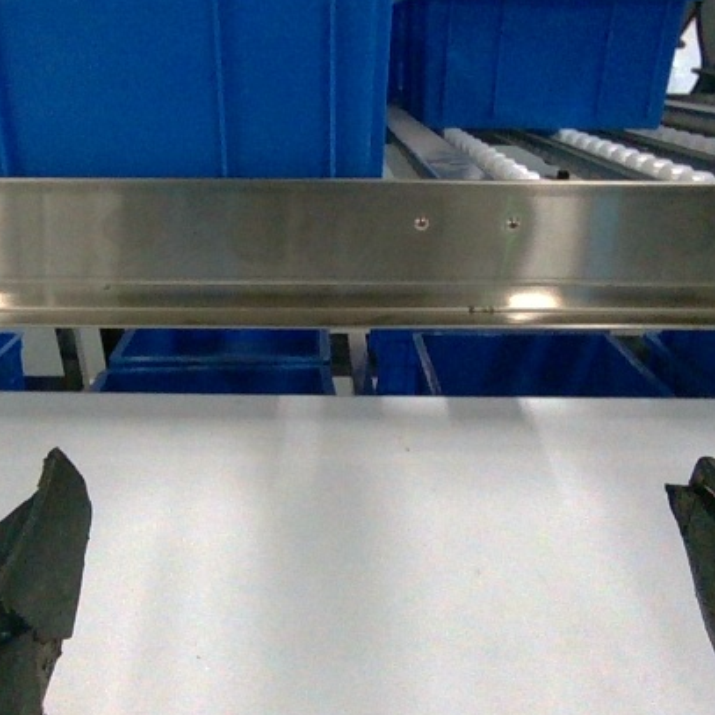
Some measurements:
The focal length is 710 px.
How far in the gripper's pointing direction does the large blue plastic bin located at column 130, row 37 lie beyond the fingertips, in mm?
368 mm
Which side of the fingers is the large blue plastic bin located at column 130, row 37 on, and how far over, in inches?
Left 4.7 in
